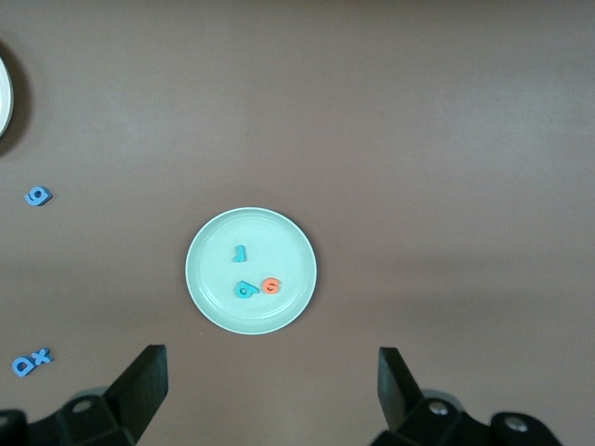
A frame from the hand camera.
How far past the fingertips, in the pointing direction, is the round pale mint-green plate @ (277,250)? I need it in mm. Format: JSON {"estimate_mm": 398}
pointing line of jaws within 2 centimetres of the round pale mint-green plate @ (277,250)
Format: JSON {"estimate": false}
